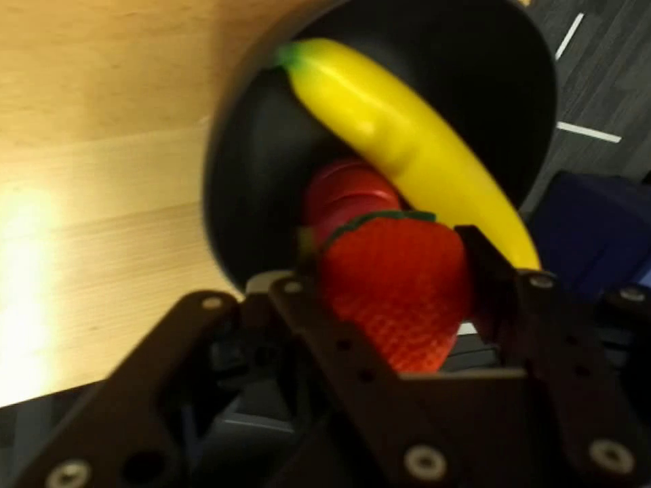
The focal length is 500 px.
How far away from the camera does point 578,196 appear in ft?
4.408

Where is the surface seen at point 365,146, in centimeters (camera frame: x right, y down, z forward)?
(1.9, -4.6, 23.2)

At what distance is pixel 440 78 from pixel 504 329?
17.6 centimetres

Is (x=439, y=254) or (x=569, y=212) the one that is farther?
(x=569, y=212)

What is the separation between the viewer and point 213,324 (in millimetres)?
108

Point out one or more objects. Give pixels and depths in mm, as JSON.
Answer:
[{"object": "strawberry", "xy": [398, 295], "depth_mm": 139}, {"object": "black bowl", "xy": [254, 166], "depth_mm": 259}, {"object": "banana", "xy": [406, 138], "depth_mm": 226}, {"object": "radish", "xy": [350, 188], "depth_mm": 230}]

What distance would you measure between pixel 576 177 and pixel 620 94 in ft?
0.772

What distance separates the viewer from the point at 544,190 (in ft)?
4.682

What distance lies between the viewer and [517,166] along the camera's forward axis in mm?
272

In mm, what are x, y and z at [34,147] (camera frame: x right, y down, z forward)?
(-134, -45, 226)

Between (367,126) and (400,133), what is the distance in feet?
0.049

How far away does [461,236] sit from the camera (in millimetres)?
160

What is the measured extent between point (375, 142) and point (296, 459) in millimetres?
175

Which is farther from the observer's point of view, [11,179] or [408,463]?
[11,179]

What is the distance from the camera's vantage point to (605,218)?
127.8 centimetres

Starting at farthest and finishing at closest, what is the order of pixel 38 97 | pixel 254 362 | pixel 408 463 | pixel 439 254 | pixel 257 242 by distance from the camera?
pixel 257 242 → pixel 38 97 → pixel 439 254 → pixel 254 362 → pixel 408 463

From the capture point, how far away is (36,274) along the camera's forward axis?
0.261m

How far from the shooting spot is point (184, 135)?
0.818ft
